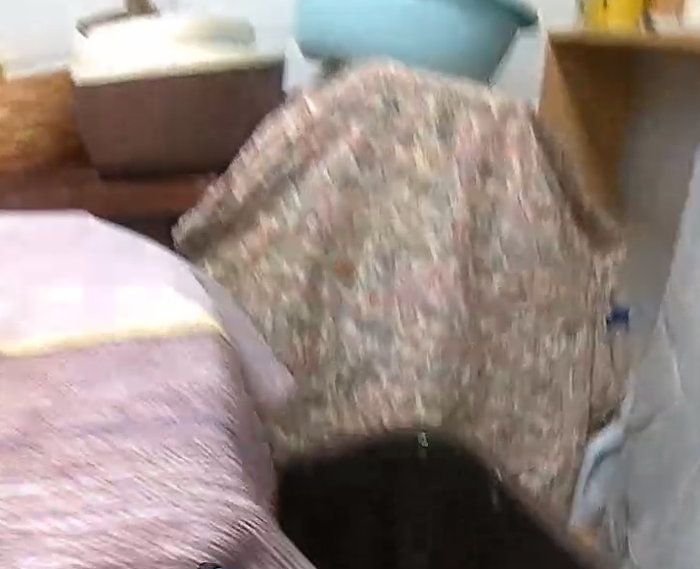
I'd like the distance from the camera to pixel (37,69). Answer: 1042 millimeters, roughly.
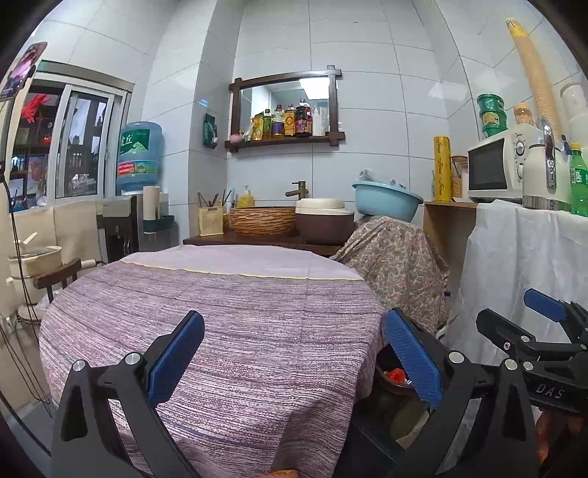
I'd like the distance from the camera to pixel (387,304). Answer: 866 millimeters, roughly.
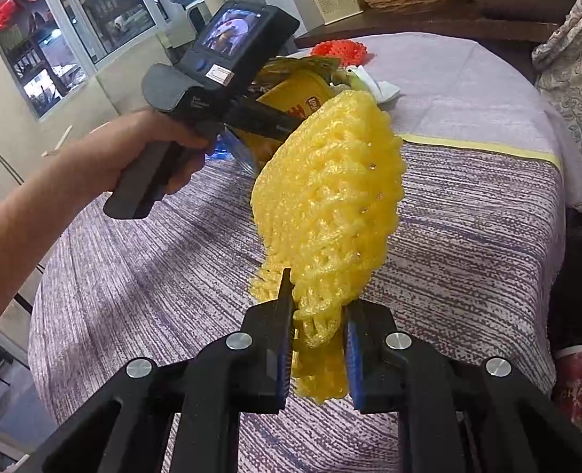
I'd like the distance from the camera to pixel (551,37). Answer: 322 millimeters, roughly.
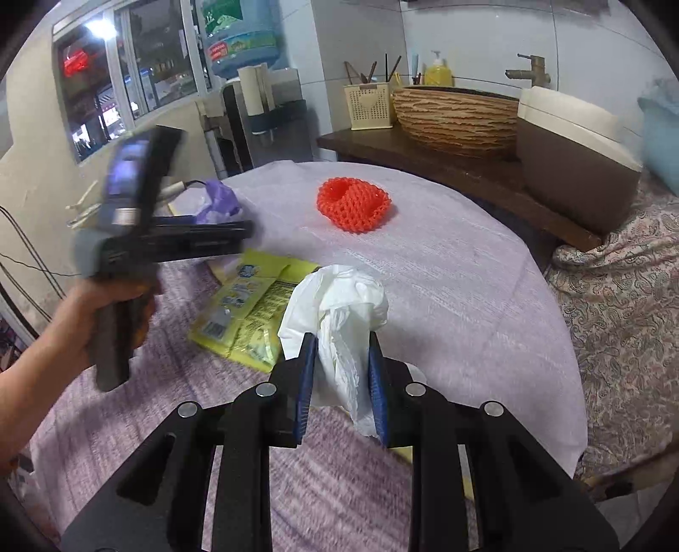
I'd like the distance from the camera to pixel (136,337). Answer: 164 millimeters, roughly.
